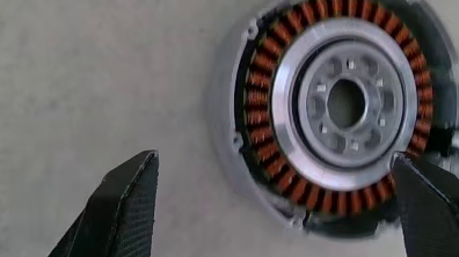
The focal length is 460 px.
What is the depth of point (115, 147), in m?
0.155
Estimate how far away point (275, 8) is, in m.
0.156
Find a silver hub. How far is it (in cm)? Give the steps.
Pixel: (341, 101)
Opposite edges: (344, 19), (344, 190)
Apparent size = 190 - 19 = 171 px
Real size ≈ 6.0 cm
Depth = focal length × real size / apparent size = 460 × 6.0 / 171 = 16.1 cm
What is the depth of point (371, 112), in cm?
16.7
